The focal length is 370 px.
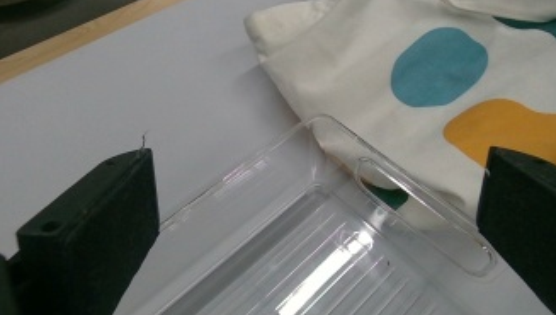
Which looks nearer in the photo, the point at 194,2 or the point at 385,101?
the point at 385,101

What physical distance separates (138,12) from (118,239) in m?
0.470

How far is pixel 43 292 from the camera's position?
6.3 centimetres

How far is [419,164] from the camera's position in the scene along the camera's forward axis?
0.227 m

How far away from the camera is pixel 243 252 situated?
9.86 inches

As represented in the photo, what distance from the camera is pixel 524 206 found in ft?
0.260

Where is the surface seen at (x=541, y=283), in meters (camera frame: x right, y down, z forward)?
(0.054, 0.026, 0.077)

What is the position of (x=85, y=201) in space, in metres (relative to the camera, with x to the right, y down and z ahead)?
(-0.036, 0.008, 0.069)

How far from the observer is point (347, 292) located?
23.2 cm

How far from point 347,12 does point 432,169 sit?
0.149 meters

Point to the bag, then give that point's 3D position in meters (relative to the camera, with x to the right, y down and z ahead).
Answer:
(446,67), at (0.123, -0.066, 0.266)

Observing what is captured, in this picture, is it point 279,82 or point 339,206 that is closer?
point 339,206

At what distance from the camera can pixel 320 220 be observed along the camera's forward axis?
26.2 cm

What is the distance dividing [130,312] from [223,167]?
0.391 feet

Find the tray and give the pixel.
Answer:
[417,205]

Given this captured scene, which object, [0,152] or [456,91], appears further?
[0,152]

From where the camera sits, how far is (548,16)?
266 millimetres

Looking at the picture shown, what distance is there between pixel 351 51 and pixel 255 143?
0.107 meters

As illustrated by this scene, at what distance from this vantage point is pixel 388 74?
11.00 inches
